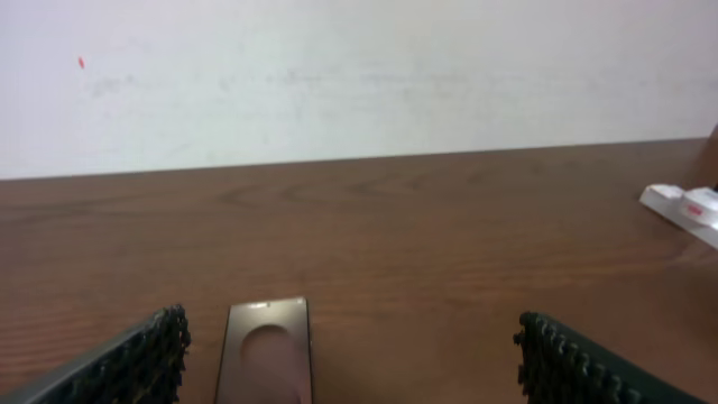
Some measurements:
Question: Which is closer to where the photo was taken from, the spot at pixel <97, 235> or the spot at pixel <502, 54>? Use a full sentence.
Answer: From the camera's viewpoint, the closer of the spot at pixel <97, 235> and the spot at pixel <502, 54> is the spot at pixel <97, 235>.

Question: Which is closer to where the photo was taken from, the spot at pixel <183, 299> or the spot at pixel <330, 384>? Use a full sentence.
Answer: From the camera's viewpoint, the closer of the spot at pixel <183, 299> and the spot at pixel <330, 384> is the spot at pixel <330, 384>.

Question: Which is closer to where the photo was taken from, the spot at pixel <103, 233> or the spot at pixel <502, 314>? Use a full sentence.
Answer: From the camera's viewpoint, the closer of the spot at pixel <103, 233> and the spot at pixel <502, 314> is the spot at pixel <502, 314>.

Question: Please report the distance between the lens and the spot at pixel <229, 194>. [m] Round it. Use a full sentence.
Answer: The camera sees the spot at pixel <229, 194> at a depth of 0.53 m.

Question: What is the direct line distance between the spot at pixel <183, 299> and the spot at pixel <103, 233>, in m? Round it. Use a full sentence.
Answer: Measured in 3D, the distance from the spot at pixel <183, 299> to the spot at pixel <103, 233> is 0.16 m.

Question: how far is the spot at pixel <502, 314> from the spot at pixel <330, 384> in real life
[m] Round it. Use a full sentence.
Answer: A straight line from the spot at pixel <330, 384> to the spot at pixel <502, 314> would be 0.19 m long.

